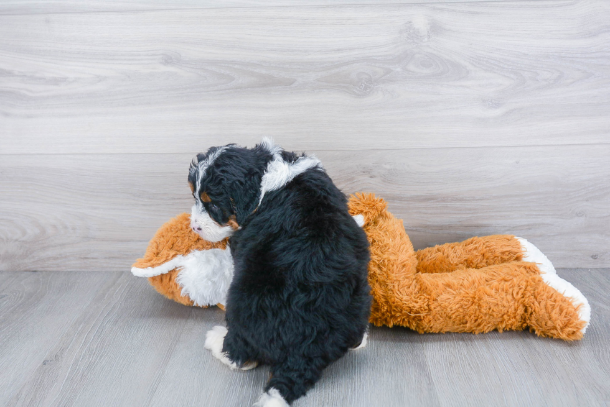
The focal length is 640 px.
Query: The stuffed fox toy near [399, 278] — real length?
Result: I'd put the stuffed fox toy near [399, 278] at 62.0 centimeters.
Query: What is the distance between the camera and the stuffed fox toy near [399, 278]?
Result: Roughly 87.6 centimeters from the viewpoint.
